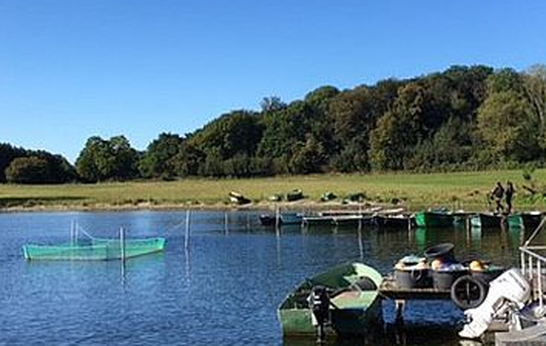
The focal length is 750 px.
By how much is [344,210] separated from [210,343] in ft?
186

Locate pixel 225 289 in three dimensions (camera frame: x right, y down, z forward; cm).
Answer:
(-215, 534, 3450)

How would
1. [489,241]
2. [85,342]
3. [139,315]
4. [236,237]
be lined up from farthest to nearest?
[236,237] → [489,241] → [139,315] → [85,342]

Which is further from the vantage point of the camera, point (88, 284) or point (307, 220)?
point (307, 220)

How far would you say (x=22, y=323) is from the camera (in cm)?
2784

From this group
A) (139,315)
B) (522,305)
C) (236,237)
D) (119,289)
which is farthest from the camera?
(236,237)

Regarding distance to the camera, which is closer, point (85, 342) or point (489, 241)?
point (85, 342)

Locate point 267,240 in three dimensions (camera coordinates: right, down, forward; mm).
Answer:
(-423, 5444, 60925)

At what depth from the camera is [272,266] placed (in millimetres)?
42847

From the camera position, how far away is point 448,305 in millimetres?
27328

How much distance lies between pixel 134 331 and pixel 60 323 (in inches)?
141

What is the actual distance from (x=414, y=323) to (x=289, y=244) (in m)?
32.0

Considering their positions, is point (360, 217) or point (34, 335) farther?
point (360, 217)

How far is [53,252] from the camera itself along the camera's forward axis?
160ft

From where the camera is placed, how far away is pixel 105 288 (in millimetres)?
36632

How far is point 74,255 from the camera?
160 feet

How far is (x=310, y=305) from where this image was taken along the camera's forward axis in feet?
72.8

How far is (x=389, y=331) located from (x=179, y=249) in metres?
32.8

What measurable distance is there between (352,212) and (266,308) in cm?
4643

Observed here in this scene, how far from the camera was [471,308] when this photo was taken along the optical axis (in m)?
22.6

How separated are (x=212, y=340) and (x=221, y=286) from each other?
477 inches

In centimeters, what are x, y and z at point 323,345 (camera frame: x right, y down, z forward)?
(148, 509, 2207)

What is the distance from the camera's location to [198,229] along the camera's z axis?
74.5 m
